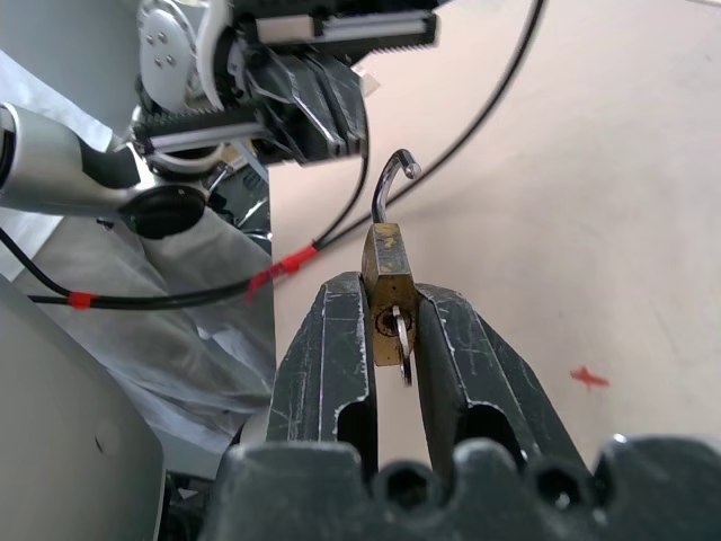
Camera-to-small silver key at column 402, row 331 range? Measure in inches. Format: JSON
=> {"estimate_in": 3.5}
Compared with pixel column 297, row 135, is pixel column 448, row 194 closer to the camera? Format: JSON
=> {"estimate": false}
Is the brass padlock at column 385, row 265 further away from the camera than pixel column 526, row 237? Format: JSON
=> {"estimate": false}
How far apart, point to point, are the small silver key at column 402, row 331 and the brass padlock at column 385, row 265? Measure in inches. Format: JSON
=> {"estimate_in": 0.6}
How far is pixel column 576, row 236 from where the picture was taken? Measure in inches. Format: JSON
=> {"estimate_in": 9.4}
